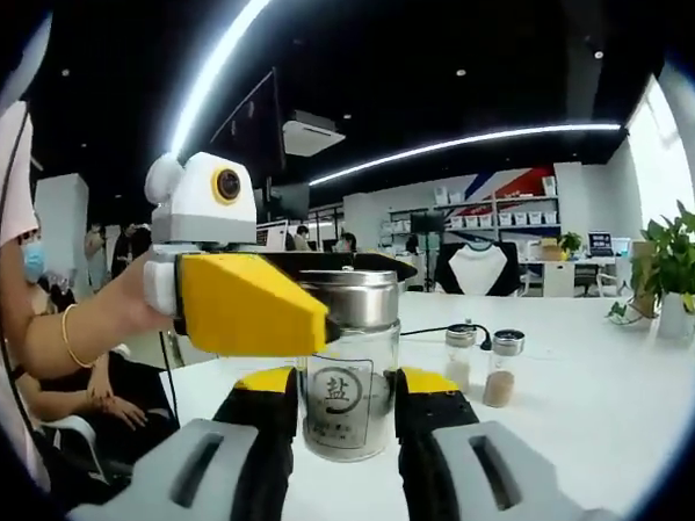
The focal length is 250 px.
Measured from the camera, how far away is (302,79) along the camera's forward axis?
2.04 metres

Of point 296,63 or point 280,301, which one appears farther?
point 296,63

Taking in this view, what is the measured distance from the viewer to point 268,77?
1.921 ft

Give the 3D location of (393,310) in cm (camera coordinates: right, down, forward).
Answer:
(1.9, 2.1, 9.9)

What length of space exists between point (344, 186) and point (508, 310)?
18.506 ft

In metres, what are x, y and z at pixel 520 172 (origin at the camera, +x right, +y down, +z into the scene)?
(3.604, -1.830, 3.919)

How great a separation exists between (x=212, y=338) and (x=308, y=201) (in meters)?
2.06

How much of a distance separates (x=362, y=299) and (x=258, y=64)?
2593mm

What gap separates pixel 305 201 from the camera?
2053 mm

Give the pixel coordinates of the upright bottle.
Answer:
[349, 363]

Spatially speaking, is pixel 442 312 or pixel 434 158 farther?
pixel 434 158

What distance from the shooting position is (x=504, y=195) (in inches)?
165.45

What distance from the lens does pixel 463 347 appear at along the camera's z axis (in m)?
0.34

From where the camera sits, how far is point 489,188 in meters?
4.48

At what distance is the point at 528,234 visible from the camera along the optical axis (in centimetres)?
375.0

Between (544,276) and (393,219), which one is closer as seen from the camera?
(544,276)

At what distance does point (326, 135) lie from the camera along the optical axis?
117.95 inches

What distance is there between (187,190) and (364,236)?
5.84m
